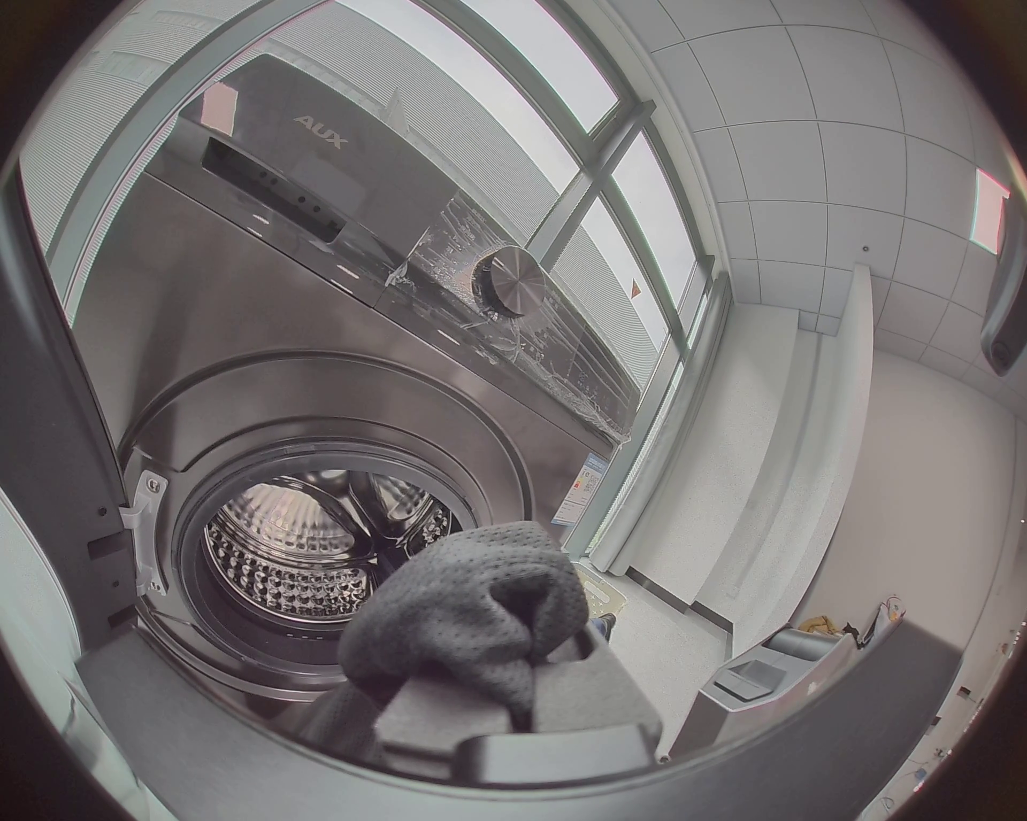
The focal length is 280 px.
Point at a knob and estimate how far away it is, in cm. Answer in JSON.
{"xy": [511, 280], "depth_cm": 21.1}
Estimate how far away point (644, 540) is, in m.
2.06
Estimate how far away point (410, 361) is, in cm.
19.9
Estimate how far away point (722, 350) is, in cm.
218.3
